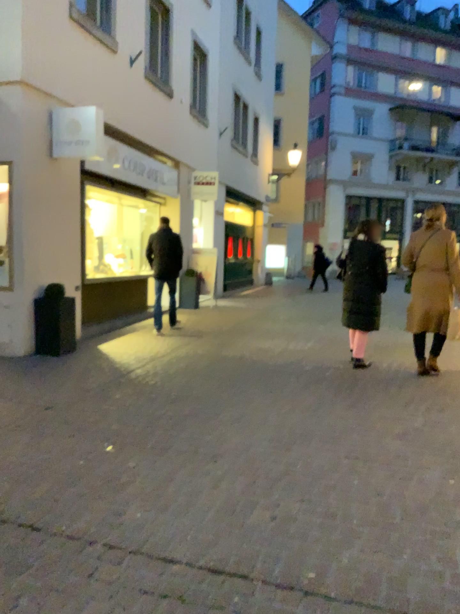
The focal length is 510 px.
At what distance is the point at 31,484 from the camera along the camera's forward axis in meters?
2.88

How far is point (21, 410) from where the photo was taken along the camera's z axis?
4.25m

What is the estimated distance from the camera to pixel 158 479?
2883mm

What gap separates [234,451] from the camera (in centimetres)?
327

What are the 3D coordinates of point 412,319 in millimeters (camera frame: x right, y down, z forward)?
(1725, 176, 4820)

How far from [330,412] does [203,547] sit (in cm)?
199

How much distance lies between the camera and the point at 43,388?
16.0 feet

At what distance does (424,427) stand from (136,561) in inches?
89.7

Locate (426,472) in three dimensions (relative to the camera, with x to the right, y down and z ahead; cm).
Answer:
(110, 96, 285)

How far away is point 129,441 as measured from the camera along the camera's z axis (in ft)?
11.4

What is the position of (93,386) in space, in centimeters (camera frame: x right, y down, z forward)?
(-131, 83, 493)

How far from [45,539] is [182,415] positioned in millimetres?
1779

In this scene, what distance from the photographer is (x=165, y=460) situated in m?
3.14

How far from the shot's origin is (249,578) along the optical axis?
1.99 meters

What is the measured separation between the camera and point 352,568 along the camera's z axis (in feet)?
6.63

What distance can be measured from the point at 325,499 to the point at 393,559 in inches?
21.6
